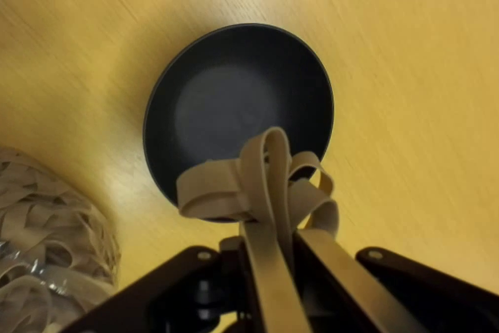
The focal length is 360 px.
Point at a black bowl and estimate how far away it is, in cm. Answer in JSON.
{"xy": [226, 108], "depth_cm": 35.9}
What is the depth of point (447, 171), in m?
0.473
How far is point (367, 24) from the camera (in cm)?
36.2
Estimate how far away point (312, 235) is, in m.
0.139
